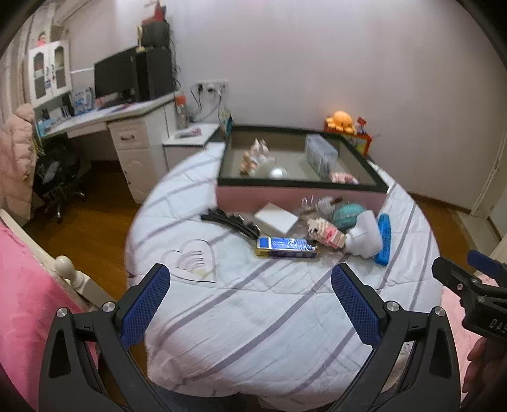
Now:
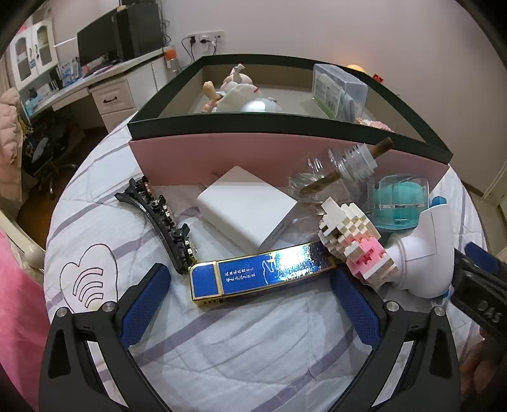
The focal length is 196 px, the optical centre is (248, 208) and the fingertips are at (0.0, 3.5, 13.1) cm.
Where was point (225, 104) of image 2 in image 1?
[260, 170]
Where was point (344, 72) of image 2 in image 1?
[325, 141]
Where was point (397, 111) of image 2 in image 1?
[359, 162]
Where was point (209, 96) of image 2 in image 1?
[246, 160]
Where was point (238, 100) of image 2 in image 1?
[267, 168]
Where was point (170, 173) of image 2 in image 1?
[235, 205]
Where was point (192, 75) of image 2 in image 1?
[228, 142]
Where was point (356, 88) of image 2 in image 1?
[330, 154]
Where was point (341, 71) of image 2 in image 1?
[323, 140]
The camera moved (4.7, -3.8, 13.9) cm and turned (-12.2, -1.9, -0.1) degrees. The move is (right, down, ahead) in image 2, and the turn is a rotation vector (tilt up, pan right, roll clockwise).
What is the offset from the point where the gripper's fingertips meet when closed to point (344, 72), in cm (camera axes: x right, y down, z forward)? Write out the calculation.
Same point in image 1: (325, 141)
Lens distortion: too large to triangulate
Depth ≈ 17.4 cm
Right of the camera ≈ 11.7 cm
Down from the camera ≈ -16.7 cm
From the fingertips = (right, down, depth) − fingertips = (11.7, -16.7, 17.4) − (0.0, 3.5, 13.1) = (11.7, -20.2, 4.3) cm
Is that point where the fingertips would close? no
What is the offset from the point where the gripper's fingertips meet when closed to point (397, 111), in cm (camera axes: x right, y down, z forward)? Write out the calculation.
Same point in image 1: (359, 162)
Lens distortion: too large to triangulate
Depth ≈ 17.5 cm
Right of the camera ≈ 19.4 cm
Down from the camera ≈ -12.7 cm
From the fingertips = (right, down, depth) − fingertips = (19.4, -12.7, 17.5) − (0.0, 3.5, 13.1) = (19.4, -16.2, 4.4) cm
Is that point where the fingertips would close? no
